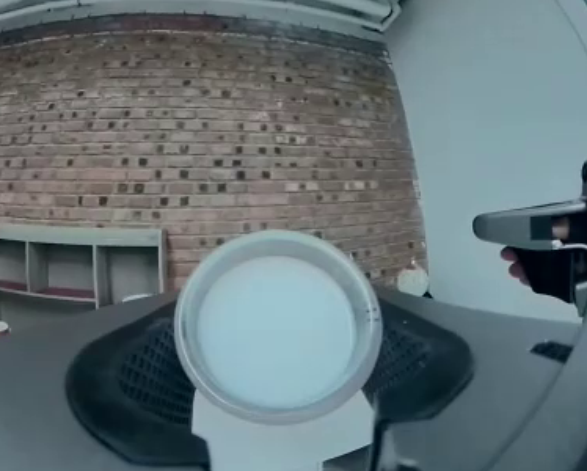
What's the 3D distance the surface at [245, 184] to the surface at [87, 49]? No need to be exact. 1147 mm
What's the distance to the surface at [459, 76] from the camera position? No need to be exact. 949 mm
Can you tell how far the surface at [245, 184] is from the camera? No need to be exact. 1018 mm
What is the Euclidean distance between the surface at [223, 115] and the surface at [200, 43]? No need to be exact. 464 mm
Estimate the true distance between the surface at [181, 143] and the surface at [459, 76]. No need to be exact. 1474 mm
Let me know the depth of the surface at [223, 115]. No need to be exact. 972 mm
